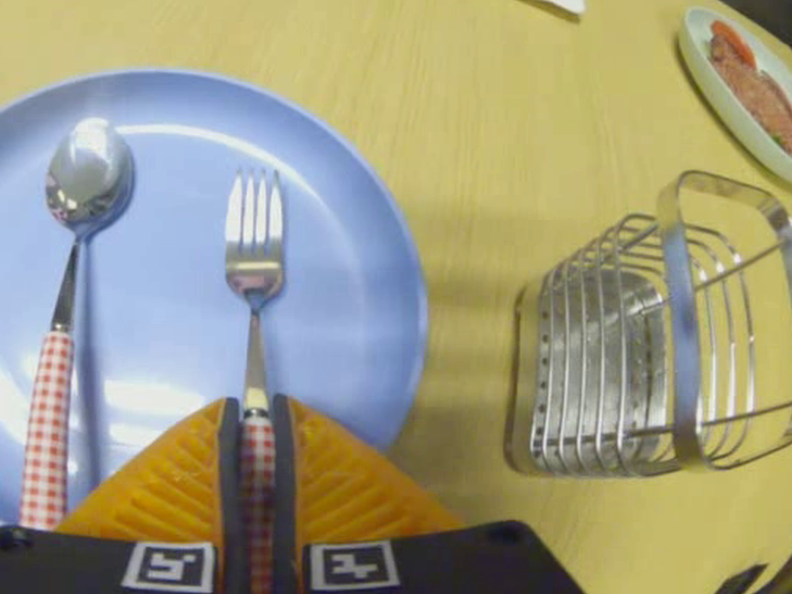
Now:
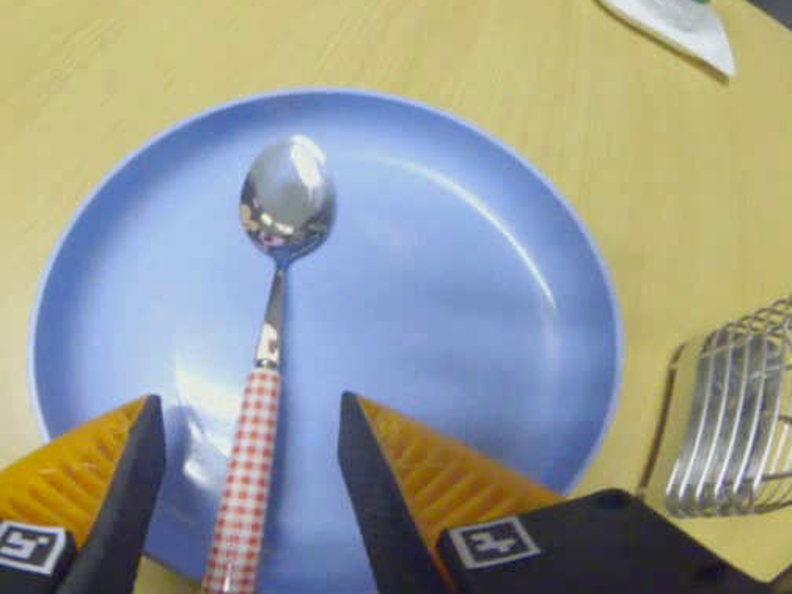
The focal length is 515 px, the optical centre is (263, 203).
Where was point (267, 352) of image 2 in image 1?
[61, 318]
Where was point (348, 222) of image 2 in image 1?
[148, 192]
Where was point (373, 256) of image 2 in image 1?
[173, 222]
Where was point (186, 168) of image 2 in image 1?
[4, 158]
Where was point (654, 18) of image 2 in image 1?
out of view
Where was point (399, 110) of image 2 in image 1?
[190, 83]
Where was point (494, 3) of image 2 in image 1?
out of view
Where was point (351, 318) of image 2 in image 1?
[151, 281]
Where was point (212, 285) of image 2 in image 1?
[26, 262]
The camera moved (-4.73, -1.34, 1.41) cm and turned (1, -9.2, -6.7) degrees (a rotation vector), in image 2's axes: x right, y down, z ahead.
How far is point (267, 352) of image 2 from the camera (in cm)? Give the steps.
Match in image 1: (61, 318)
Lens distortion: too large to triangulate
Depth by eye ≈ 16.6 cm
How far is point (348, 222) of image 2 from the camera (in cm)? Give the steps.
Match in image 1: (148, 192)
Lens distortion: small
Corrected for the turn = (148, 192) rotated by (-1, 9.2, 6.7) degrees = (234, 193)
Disparity in x = 234 - 348 = -114 px
Pixels from centre = 234 - 263 = -29 px
Depth = (focal length * move right - pixels from centre * move ahead) / disparity = (515 * (-4.73) - (-29) * 1.41) / (-114) = (-2435.95 - (-40.89)) / (-114) = -2395.06 / (-114) = 21.0 cm
